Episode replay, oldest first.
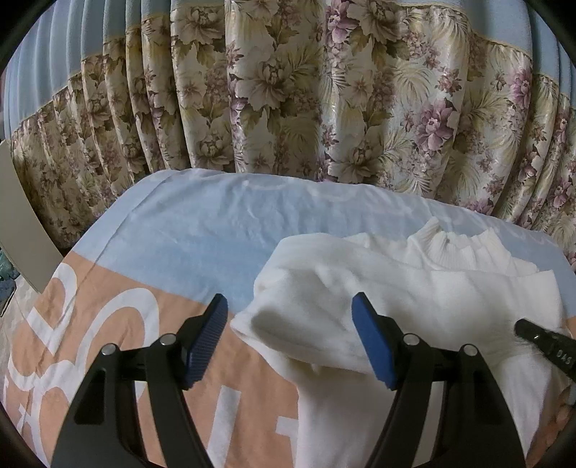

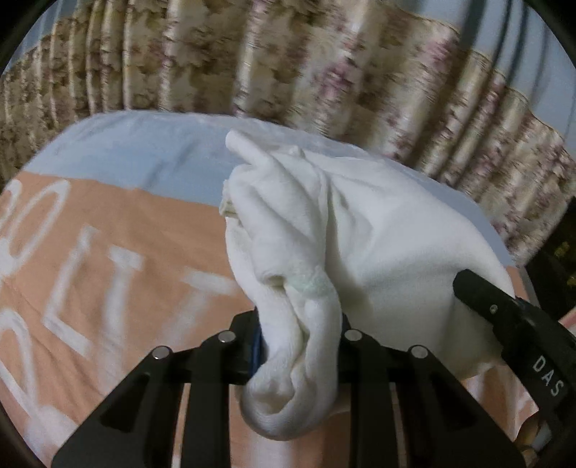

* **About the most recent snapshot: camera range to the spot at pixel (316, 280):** 8 centimetres.
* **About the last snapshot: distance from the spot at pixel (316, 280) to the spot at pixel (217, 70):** 67 centimetres.
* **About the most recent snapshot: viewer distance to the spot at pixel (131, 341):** 11 centimetres.
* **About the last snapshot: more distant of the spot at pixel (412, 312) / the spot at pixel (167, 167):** The spot at pixel (167, 167).
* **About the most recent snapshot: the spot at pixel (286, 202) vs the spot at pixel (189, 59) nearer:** The spot at pixel (286, 202).
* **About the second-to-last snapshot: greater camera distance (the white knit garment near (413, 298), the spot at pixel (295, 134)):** The spot at pixel (295, 134).
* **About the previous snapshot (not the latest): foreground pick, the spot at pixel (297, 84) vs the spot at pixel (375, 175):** The spot at pixel (297, 84).
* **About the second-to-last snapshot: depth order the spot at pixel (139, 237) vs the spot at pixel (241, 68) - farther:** The spot at pixel (241, 68).
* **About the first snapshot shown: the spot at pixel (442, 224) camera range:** 27 centimetres.
